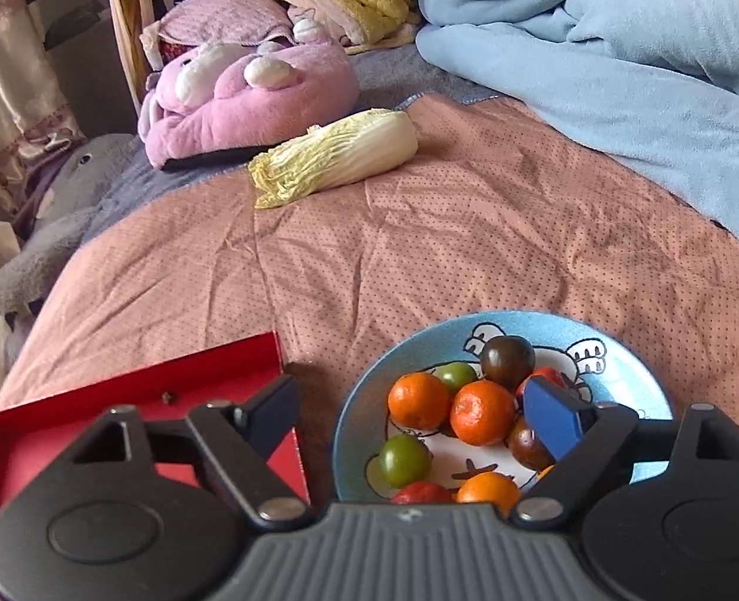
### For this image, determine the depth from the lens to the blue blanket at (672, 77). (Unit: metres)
Roughly 0.367 metres

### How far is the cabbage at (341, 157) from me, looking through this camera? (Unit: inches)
Roughly 19.1 inches

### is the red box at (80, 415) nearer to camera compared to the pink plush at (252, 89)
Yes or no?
Yes

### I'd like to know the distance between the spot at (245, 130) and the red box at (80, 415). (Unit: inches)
Roughly 16.6 inches

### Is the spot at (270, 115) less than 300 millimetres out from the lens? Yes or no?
No

